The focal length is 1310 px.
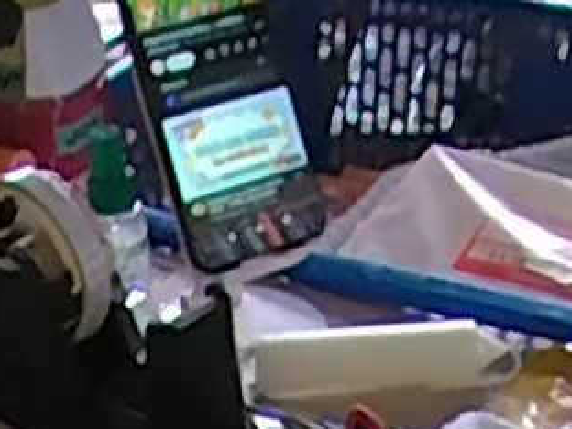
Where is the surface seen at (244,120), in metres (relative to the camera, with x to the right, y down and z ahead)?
(-0.020, -0.045, 0.631)

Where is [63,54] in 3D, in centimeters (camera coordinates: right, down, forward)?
(-12.0, -8.6, 70.0)

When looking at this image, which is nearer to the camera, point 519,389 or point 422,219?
point 519,389

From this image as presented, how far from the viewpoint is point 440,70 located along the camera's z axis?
3.732 feet

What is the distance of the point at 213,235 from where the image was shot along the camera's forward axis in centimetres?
61.7

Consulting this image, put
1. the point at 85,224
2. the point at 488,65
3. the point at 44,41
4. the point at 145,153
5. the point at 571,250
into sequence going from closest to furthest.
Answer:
the point at 85,224 → the point at 145,153 → the point at 44,41 → the point at 571,250 → the point at 488,65

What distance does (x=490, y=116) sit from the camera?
1147mm

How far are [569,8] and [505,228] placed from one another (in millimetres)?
257

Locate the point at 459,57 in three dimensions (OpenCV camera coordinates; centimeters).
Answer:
(14.2, -12.9, 110.3)

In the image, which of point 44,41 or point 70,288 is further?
point 44,41

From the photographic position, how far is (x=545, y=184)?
33.34 inches

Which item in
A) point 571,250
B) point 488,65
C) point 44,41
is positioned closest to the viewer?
point 44,41

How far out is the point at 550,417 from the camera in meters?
0.610

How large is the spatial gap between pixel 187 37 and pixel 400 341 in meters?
0.177

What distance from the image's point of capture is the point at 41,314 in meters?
0.569

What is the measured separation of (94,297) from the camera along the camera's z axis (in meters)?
0.544

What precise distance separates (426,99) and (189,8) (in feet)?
1.879

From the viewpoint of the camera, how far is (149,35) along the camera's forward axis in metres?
0.613

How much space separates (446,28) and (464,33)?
19mm

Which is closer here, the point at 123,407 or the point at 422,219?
the point at 123,407

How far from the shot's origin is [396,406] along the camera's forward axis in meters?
0.652

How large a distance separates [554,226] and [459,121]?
38.7 centimetres

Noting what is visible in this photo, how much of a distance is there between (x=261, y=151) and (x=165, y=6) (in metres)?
0.082
